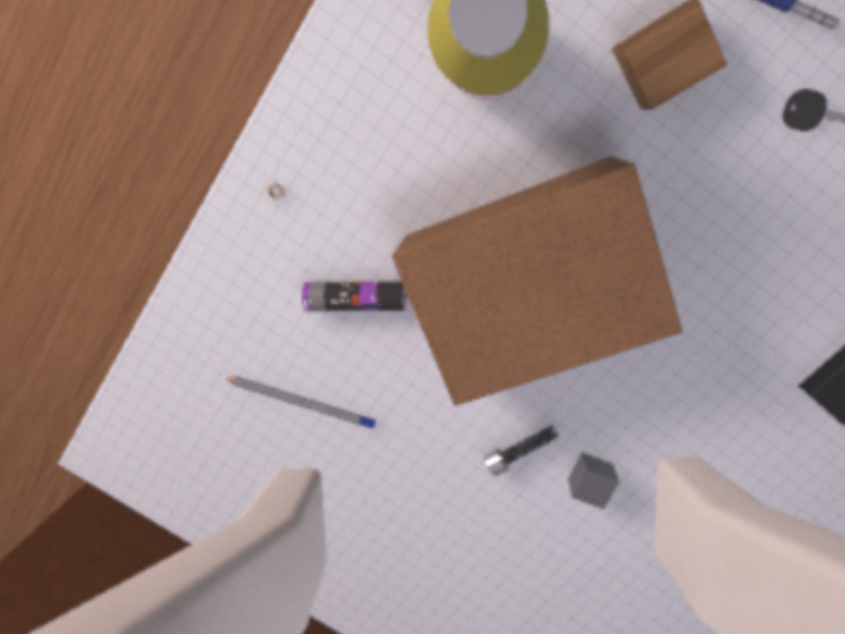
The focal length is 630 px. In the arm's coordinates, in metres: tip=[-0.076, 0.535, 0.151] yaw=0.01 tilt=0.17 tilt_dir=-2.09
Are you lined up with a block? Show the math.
Block: pixel (669, 56)
Spot straight below the gripper: (489, 260)
Gap right in the image ≈ 0.101 m
Gap up in the image ≈ 0.107 m
Image right, in the arm's axes = (cos(yaw), sin(yaw)) = (cos(0.01), sin(0.01)) = (1.000, 0.010)
Image up, in the arm's axes = (-sin(yaw), cos(yaw)) = (-0.010, 1.000)
Move = gap right × image right + gap up × image up = 0.101 × (1.000, 0.010) + 0.107 × (-0.010, 1.000) = (0.100, 0.108) m
New position = tip + move = (-0.076, 0.535) + (0.100, 0.108) = (0.024, 0.643) m
Length of the move = √(0.100² + 0.108²) = 0.147 m
Lined up (within 0.02 m)? 0.147 ≥ 0.02, so no
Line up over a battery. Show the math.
Battery: pixel (355, 295)
Spot straight below the gripper: (489, 260)
Gap right in the image ≈ -0.090 m
Gap up in the image ≈ -0.034 m
Image right, in the arm's axes = (cos(yaw), sin(yaw)) = (cos(0.01), sin(0.01)) = (1.000, 0.010)
Image up, in the arm's axes = (-sin(yaw), cos(yaw)) = (-0.010, 1.000)
Move = gap right × image right + gap up × image up = -0.090 × (1.000, 0.010) + (-0.034) × (-0.010, 1.000) = (-0.090, -0.035) m
New position = tip + move = (-0.076, 0.535) + (-0.090, -0.035) = (-0.166, 0.500) m
Length of the move = √((-0.090)² + (-0.035)²) = 0.097 m
Lined up before moving (within 0.02 m)? 0.097 ≥ 0.02, so no
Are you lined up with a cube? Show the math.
Cube: pixel (592, 482)
Spot straight below the gripper: (489, 260)
Gap right in the image ≈ 0.074 m
Gap up in the image ≈ -0.173 m
Image right, in the arm's axes = (cos(yaw), sin(yaw)) = (cos(0.01), sin(0.01)) = (1.000, 0.010)
Image up, in the arm's axes = (-sin(yaw), cos(yaw)) = (-0.010, 1.000)
Move = gap right × image right + gap up × image up = 0.074 × (1.000, 0.010) + (-0.173) × (-0.010, 1.000) = (0.076, -0.172) m
New position = tip + move = (-0.076, 0.535) + (0.076, -0.172) = (0.000, 0.363) m
Length of the move = √(0.076² + (-0.172)²) = 0.188 m
Lined up (within 0.02 m)? 0.188 ≥ 0.02, so no
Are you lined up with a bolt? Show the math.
Bolt: pixel (518, 450)
Spot straight below the gripper: (489, 260)
Gap right in the image ≈ 0.021 m
Gap up in the image ≈ -0.155 m
Image right, in the arm's axes = (cos(yaw), sin(yaw)) = (cos(0.01), sin(0.01)) = (1.000, 0.010)
Image up, in the arm's axes = (-sin(yaw), cos(yaw)) = (-0.010, 1.000)
Move = gap right × image right + gap up × image up = 0.021 × (1.000, 0.010) + (-0.155) × (-0.010, 1.000) = (0.023, -0.155) m
New position = tip + move = (-0.076, 0.535) + (0.023, -0.155) = (-0.053, 0.380) m
Length of the move = √(0.023² + (-0.155)²) = 0.157 m
Lined up (within 0.02 m)? 0.157 ≥ 0.02, so no
